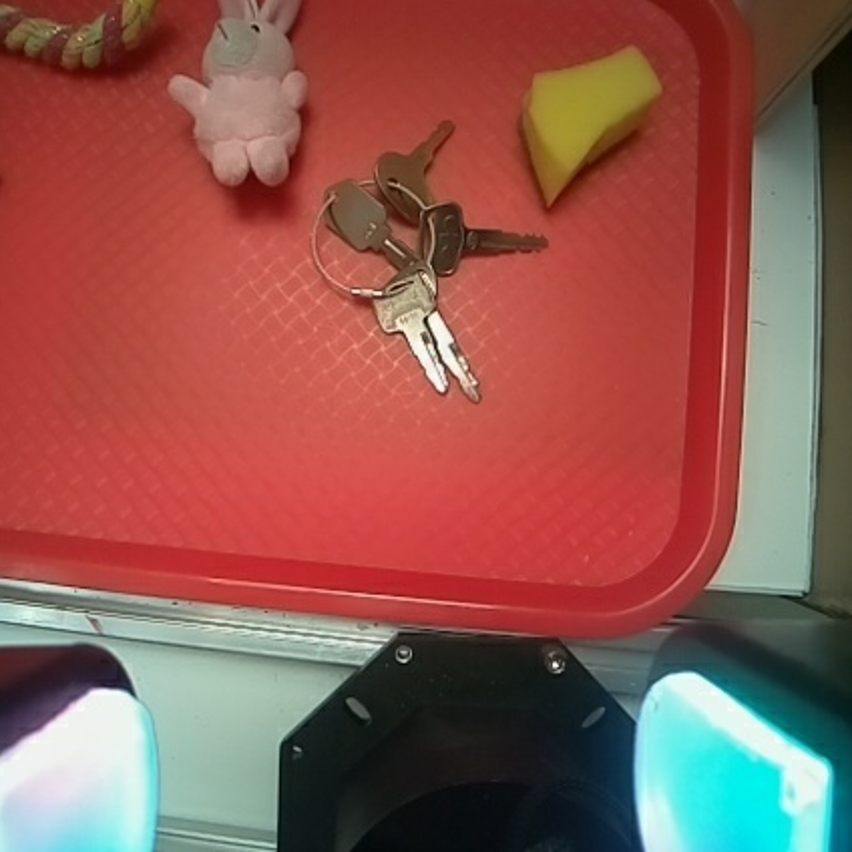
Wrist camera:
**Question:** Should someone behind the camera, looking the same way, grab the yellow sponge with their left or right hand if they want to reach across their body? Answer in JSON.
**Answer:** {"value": "left"}

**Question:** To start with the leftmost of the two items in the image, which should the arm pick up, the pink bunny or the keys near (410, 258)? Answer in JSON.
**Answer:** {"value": "the pink bunny"}

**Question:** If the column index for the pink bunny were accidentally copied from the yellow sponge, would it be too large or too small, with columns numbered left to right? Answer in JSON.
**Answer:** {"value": "too large"}

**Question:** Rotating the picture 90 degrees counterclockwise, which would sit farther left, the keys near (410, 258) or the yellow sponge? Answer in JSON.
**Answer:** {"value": "the yellow sponge"}

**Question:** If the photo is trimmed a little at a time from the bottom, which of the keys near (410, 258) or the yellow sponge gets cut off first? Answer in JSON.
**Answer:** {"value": "the keys"}

